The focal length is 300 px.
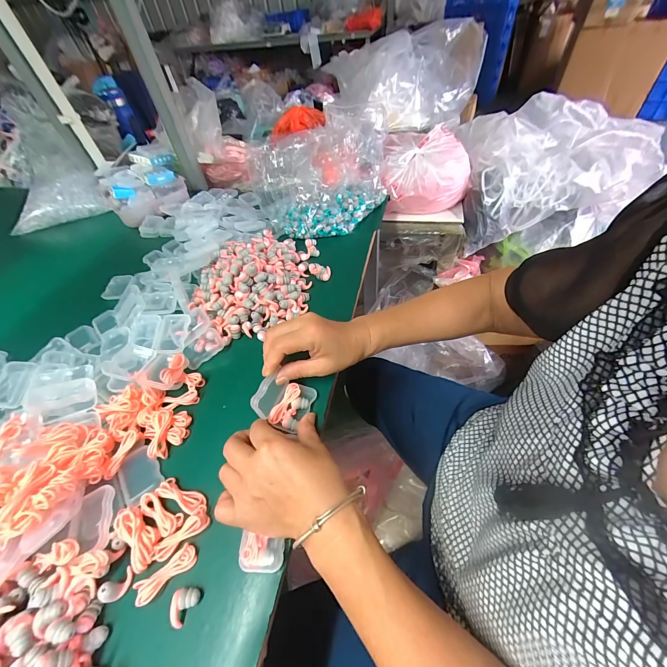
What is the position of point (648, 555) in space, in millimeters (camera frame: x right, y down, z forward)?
(160, 113, 153)

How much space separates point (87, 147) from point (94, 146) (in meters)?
0.015

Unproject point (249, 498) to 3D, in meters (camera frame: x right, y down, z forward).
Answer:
(-0.067, 0.131, 0.238)

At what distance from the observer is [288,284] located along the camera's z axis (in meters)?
0.441

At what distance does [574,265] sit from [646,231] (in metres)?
0.060

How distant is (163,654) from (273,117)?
45.15 inches

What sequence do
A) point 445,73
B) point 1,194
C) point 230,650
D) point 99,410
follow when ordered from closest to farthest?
point 230,650 → point 99,410 → point 445,73 → point 1,194

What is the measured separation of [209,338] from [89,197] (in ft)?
1.980

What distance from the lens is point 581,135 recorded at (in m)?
0.735

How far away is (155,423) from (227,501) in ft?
0.425

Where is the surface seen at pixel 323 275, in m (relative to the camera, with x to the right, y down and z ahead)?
(-0.016, -0.092, 0.480)

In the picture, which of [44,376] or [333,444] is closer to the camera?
[44,376]

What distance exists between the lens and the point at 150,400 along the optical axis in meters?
0.334

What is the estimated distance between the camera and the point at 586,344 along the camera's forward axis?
23.6 cm

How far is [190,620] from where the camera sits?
0.231 meters

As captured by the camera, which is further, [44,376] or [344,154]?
[344,154]

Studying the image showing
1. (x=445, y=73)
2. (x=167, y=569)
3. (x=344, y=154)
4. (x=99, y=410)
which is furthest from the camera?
(x=445, y=73)

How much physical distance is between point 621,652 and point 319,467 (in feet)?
0.612

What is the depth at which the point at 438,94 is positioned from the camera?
2.746ft

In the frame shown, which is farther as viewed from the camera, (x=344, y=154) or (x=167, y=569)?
(x=344, y=154)

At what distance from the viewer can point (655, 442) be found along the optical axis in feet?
0.521

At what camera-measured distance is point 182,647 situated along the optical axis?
0.223 meters

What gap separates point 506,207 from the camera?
2.268ft
